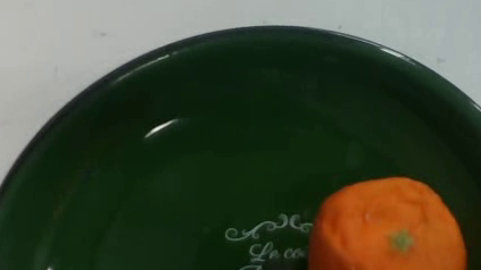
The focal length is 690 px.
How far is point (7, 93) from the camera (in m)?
0.325
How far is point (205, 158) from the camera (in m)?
0.306
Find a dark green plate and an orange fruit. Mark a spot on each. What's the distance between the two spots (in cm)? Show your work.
Dark green plate: pixel (112, 225), depth: about 28.9 cm
Orange fruit: pixel (389, 263), depth: about 23.9 cm
Gap across the image: about 11.2 cm
Depth gap = 28.9 - 23.9 = 5.0 cm
Distance = sqrt(gap across the image^2 + depth gap^2) = sqrt(11.2^2 + 5.0^2) = 12.3 cm
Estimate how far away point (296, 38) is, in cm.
30.5
